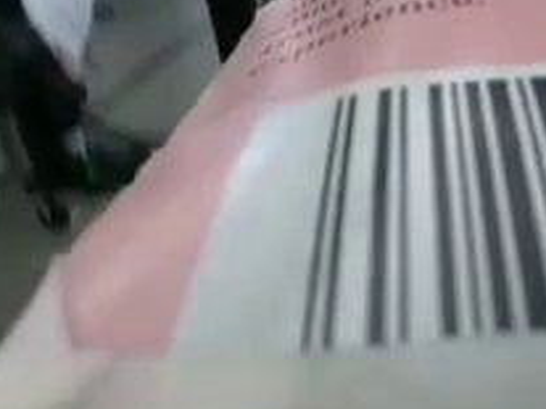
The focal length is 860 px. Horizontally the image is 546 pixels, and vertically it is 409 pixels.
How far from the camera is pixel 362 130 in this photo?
2.41 inches

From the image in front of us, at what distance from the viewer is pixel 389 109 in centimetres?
6.3

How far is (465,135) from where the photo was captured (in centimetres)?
5.8

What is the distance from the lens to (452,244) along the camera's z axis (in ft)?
0.17

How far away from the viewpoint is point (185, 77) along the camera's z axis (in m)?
3.95
